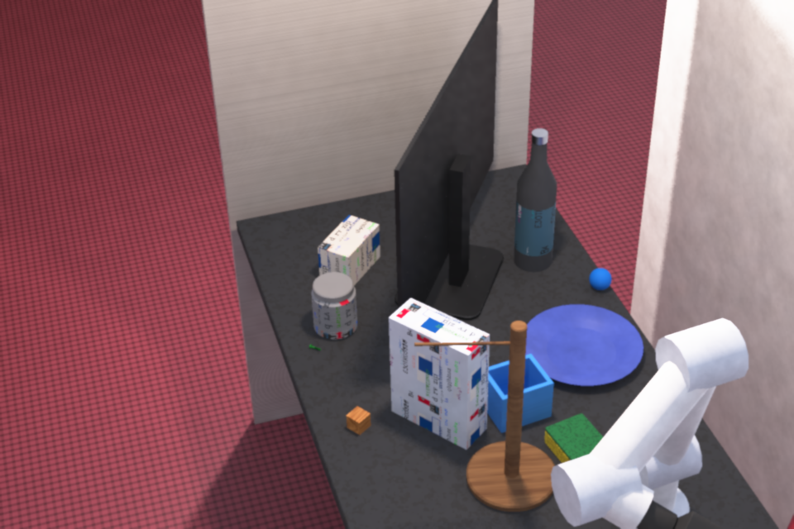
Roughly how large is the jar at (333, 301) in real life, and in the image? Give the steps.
Real span ≈ 12.4 cm
Opposite edges: (332, 272), (336, 339)
Span in the image = √((336 − 332)² + (339 − 272)²) = 67 px
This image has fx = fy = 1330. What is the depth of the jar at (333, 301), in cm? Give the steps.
Depth = focal length × real span ÷ span in the image = 1330 × 12.4 ÷ 67 = 246.1 cm
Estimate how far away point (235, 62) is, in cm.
256.6
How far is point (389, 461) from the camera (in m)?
2.22
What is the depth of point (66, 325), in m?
3.46
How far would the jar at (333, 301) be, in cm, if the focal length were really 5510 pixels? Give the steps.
Depth = focal length × real span ÷ span in the image = 5510 × 12.4 ÷ 67 = 1019.8 cm
